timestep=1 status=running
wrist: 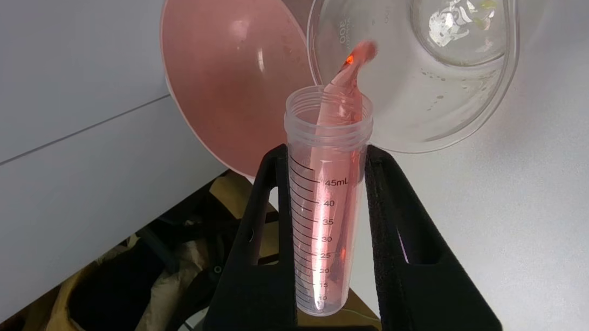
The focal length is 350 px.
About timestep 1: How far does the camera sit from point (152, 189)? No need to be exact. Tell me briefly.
25 inches from the camera.
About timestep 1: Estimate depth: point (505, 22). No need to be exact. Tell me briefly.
Close to 7 inches.
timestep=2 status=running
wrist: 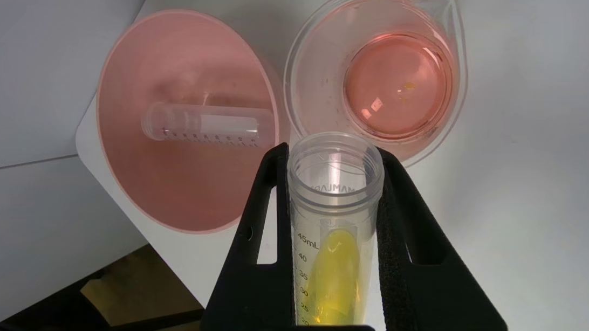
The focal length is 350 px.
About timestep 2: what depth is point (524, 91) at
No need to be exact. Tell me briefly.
About 9 inches.
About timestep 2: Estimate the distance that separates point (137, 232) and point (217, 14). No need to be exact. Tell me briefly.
approx 24 inches
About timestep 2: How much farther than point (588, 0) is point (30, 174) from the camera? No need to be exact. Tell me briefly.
Something like 7 inches.
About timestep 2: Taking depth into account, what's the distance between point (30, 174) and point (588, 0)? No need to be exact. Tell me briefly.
Around 20 inches, point to point.
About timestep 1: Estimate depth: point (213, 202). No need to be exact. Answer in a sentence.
It's roughly 49 inches from the lens.
